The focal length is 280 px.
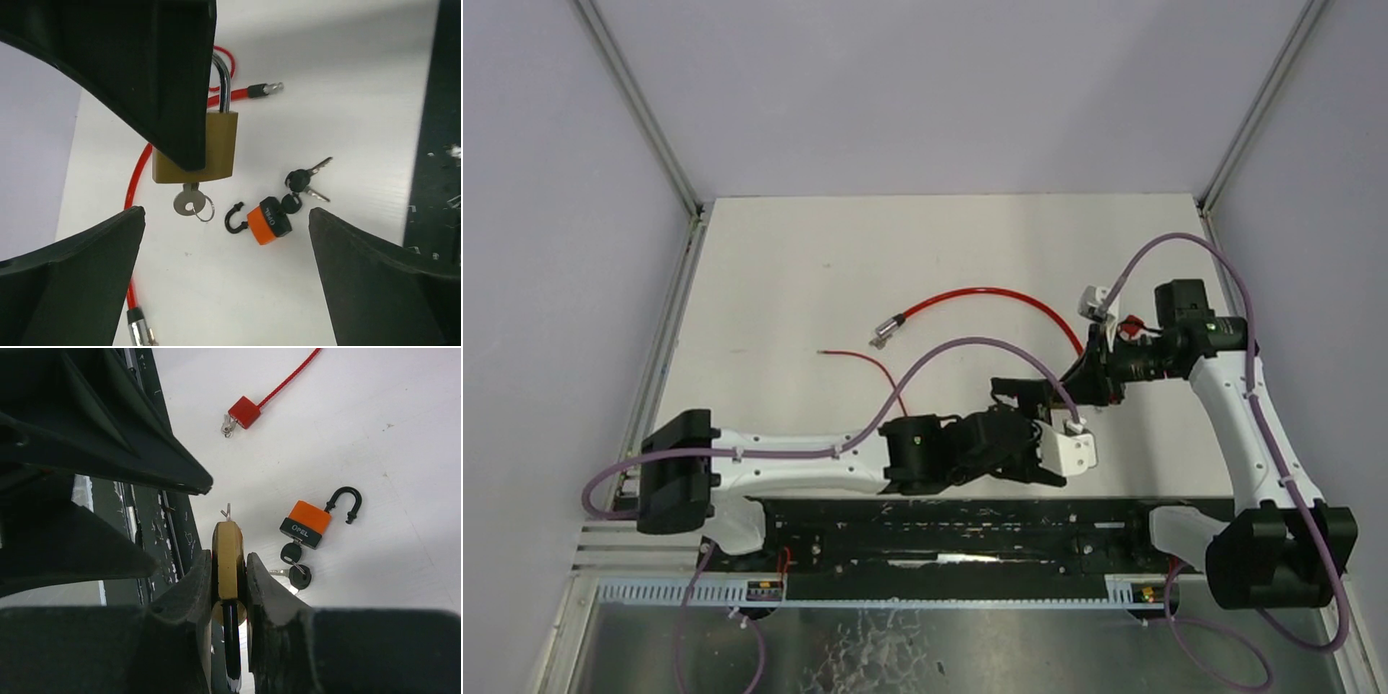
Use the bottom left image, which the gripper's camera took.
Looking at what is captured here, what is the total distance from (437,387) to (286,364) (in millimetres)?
186

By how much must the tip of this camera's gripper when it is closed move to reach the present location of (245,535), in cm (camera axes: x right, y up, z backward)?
(1.7, 0.5, -20.7)

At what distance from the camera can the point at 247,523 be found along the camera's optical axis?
0.359 meters

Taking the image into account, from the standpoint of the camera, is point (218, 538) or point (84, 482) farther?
point (84, 482)

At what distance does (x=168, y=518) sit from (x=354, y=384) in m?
0.303

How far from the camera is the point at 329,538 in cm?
32.0

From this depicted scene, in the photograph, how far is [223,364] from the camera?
428 millimetres

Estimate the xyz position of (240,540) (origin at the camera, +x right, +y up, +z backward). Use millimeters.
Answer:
(3, -8, -139)

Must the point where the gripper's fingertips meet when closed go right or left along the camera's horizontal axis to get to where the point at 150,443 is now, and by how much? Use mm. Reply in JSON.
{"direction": "left", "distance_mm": 36}

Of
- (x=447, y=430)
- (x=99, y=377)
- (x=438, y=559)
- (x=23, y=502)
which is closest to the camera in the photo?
(x=99, y=377)

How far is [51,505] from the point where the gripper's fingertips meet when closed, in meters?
0.129

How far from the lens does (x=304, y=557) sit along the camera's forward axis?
0.325 meters

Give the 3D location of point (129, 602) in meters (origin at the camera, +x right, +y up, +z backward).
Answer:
(-0.143, -0.107, -0.387)

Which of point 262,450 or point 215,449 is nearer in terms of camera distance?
point 262,450

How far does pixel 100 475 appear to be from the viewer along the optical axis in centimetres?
11.1

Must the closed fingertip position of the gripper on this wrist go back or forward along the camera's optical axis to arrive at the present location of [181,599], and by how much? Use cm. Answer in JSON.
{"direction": "back", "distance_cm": 6.5}

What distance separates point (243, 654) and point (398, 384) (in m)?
0.368

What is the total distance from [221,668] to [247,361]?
424 mm

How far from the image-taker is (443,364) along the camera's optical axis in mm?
320

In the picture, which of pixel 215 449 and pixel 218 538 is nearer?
pixel 218 538

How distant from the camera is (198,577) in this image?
0.105 metres

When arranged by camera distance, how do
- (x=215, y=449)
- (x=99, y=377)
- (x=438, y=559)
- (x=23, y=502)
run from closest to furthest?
(x=99, y=377)
(x=23, y=502)
(x=438, y=559)
(x=215, y=449)

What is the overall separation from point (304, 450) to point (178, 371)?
0.260m

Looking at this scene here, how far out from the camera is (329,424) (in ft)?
1.149

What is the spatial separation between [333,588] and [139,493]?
0.303 m

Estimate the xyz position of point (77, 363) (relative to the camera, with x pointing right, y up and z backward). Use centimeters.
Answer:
(-6.4, 6.6, -11.4)

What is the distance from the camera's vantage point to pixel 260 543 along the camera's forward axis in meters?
0.347
